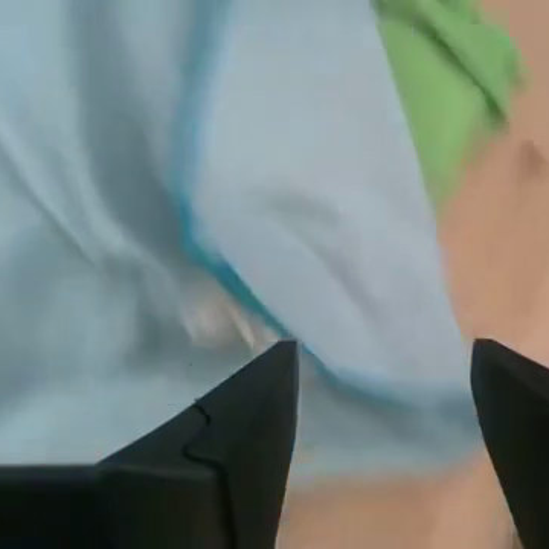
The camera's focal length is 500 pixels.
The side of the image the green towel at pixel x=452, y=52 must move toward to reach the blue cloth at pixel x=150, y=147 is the left.
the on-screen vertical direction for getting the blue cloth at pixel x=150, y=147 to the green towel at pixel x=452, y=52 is up
